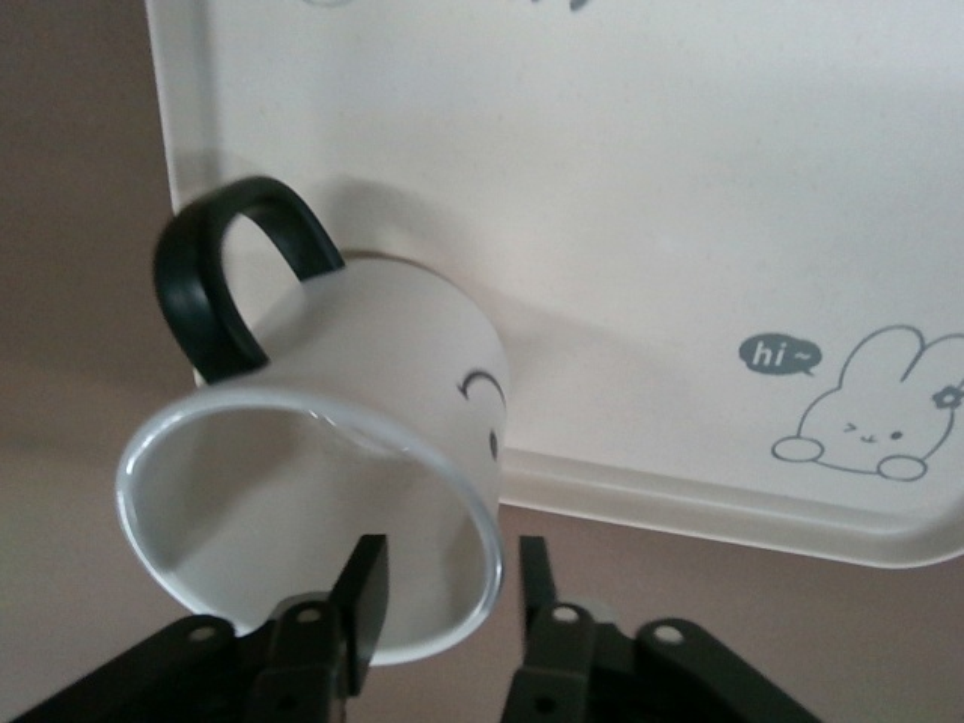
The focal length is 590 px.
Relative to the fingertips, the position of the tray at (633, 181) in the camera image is higher.
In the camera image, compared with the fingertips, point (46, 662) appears lower.
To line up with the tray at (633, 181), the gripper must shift right.
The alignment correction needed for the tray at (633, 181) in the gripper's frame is 53mm to the right and 116mm up.
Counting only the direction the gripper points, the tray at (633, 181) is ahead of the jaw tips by 17mm.
